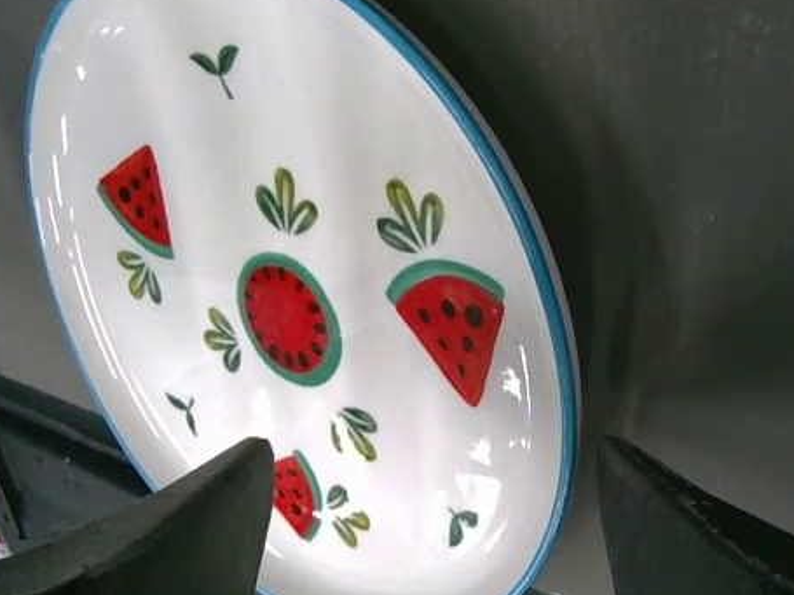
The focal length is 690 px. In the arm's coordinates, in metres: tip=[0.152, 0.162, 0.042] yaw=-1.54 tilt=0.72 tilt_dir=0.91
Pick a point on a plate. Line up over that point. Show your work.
Plate: at (295, 246)
Going straight down, the gripper lands at: (488, 407)
Gap right in the image: about -0.063 m
Gap up in the image: about 0.030 m
Image right, in the arm's axes = (cos(yaw), sin(yaw)) = (cos(-1.54), sin(-1.54)) = (0.031, -1.000)
Image up, in the arm's axes = (-sin(yaw), cos(yaw)) = (1.000, 0.031)
Move = gap right * image right + gap up * image up = -0.063 * (0.031, -1.000) + 0.030 * (1.000, 0.031) = (0.028, 0.064) m
New position = tip + move = (0.152, 0.162) + (0.028, 0.064) = (0.180, 0.226) m
Length of the move = sqrt(0.028^2 + 0.064^2) = 0.070 m
Lined up before the move (within 0.02 m)? 0.070 >= 0.02, so no
